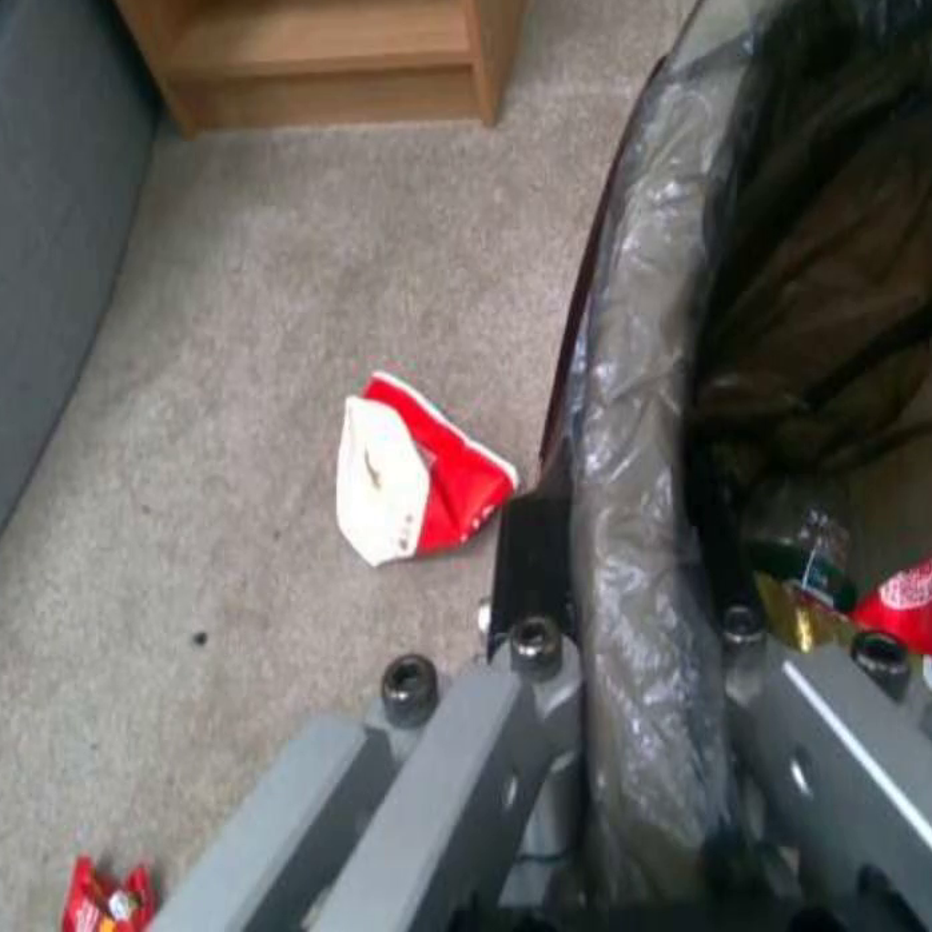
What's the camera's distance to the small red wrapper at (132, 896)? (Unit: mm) Roughly 417 millimetres from the viewpoint.
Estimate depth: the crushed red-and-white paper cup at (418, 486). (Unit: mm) 496 millimetres.
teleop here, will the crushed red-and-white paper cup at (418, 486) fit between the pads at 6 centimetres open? No
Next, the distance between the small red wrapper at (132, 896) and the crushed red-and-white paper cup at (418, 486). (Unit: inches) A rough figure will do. Estimated: 11 inches.
